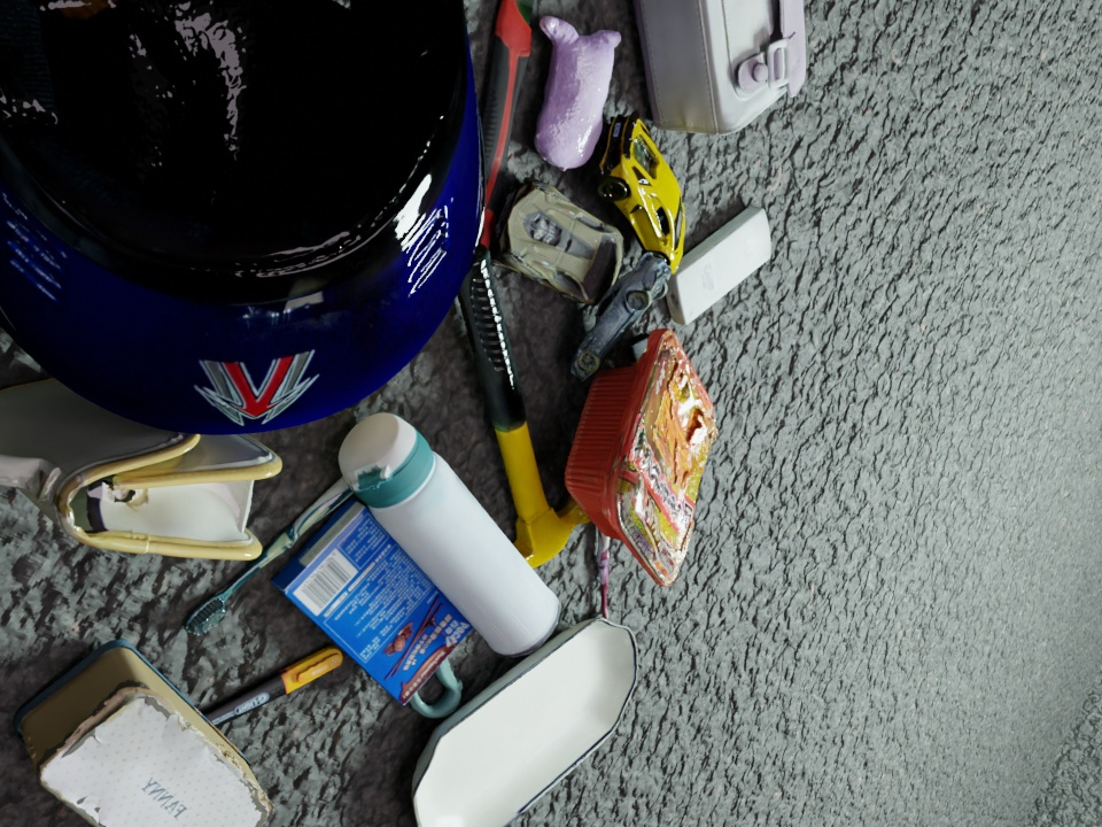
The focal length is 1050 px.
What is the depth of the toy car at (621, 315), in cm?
86.4
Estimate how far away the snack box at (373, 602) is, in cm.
79.7
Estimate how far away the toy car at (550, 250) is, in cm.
82.3
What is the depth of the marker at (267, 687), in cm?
76.9
